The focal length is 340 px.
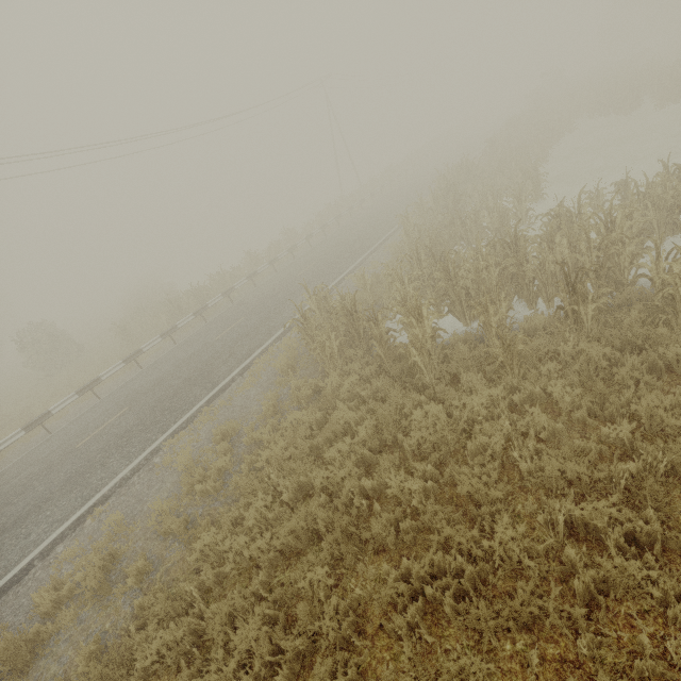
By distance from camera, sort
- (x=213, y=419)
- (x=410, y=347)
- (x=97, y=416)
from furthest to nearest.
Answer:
(x=97, y=416) > (x=213, y=419) > (x=410, y=347)

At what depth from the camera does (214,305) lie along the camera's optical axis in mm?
20391

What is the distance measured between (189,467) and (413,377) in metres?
5.17

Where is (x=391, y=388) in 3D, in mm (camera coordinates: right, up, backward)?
(978, -937, -6590)

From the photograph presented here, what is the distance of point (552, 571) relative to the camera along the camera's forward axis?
146 inches

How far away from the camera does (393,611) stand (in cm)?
401

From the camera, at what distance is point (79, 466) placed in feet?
31.1

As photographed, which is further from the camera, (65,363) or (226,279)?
(65,363)

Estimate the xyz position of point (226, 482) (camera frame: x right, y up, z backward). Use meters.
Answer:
(-2.29, -2.84, -6.82)

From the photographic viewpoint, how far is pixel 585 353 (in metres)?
5.46

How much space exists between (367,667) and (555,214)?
9716mm

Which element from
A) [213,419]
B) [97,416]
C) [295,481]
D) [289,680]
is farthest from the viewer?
[97,416]

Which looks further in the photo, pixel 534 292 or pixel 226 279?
pixel 226 279

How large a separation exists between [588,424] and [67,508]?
428 inches

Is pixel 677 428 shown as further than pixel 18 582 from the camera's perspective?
No

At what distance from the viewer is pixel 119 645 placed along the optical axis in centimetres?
495

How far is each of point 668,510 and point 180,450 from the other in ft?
29.2

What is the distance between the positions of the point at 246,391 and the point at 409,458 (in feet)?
19.5

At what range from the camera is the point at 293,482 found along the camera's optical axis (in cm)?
589

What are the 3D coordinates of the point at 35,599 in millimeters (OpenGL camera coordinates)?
(-5106, -4340, -5703)

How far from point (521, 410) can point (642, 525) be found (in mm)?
2180

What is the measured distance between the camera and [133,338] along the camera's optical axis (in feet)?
63.9
